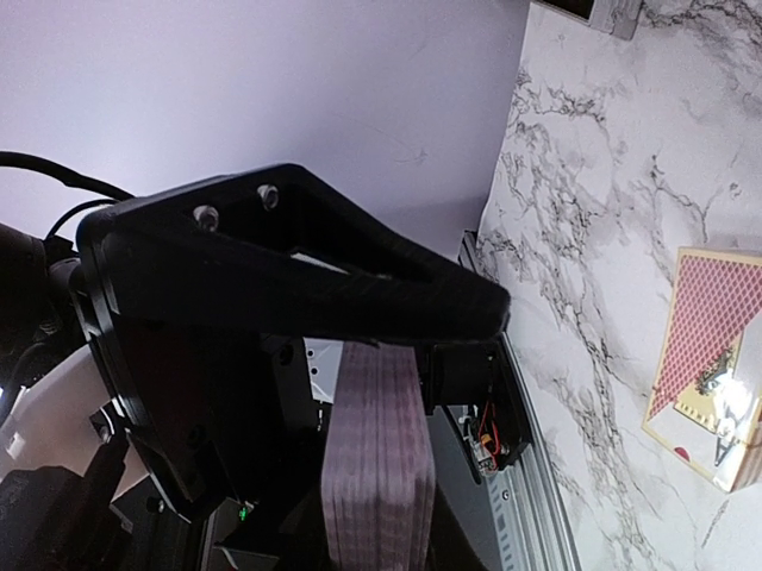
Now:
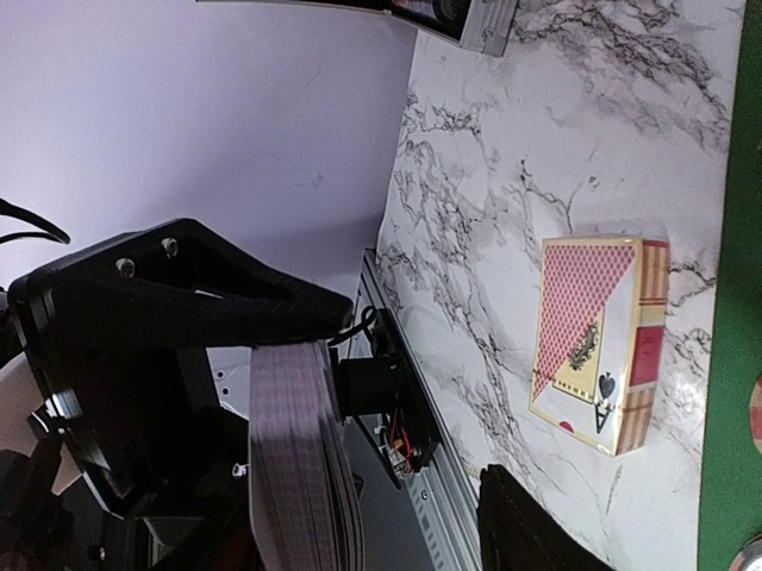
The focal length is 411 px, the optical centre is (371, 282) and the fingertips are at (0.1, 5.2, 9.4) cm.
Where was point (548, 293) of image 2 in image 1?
[680, 306]
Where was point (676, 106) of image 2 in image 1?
out of view
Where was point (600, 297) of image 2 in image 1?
[740, 320]
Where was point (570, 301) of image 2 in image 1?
[705, 319]
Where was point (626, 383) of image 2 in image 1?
[755, 417]
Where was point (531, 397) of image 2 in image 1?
[646, 416]
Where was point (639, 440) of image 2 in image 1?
[754, 477]
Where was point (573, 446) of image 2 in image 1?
[680, 472]
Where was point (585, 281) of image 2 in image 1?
[724, 300]
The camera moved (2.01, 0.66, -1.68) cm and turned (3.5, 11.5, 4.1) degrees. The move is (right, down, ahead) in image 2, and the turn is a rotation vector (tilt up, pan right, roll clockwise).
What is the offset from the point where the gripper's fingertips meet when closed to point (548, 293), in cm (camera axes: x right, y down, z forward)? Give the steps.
Same point in image 1: (680, 306)
Lens distortion: too large to triangulate
Estimated depth ≈ 18.9 cm
Right of the camera ≈ 8.7 cm
Down from the camera ≈ 0.5 cm
From the fingertips = (right, down, depth) - fingertips = (8.7, 0.5, 18.9) - (0.1, 5.2, 9.4) = (8.6, -4.7, 9.5) cm
Between the fingers? no
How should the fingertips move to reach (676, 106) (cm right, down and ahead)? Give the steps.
Same point in image 1: out of view, so can't triangulate
Estimated depth ≈ 12.6 cm
Right of the camera ≈ 12.6 cm
Down from the camera ≈ -7.3 cm
From the fingertips = (right, down, depth) - fingertips = (12.6, -7.3, 12.6) - (0.1, 5.2, 9.4) = (12.5, -12.5, 3.2) cm
Between the fingers? no
